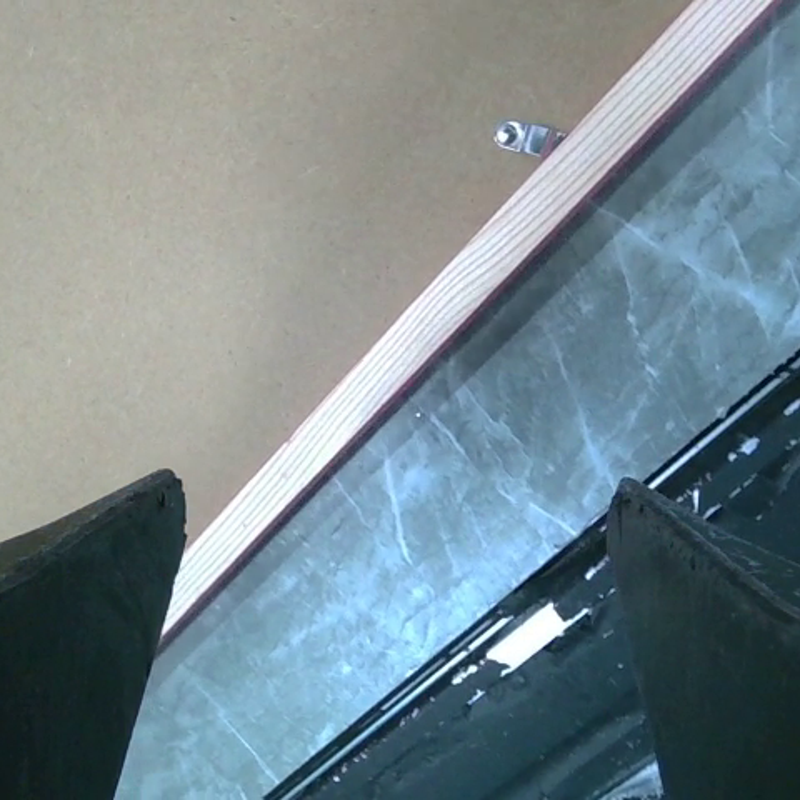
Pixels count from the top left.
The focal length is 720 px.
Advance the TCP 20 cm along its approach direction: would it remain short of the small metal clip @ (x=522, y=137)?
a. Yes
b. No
b. No
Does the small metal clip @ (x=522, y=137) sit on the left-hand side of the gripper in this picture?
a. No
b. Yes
a. No
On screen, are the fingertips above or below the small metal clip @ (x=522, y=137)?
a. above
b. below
b. below
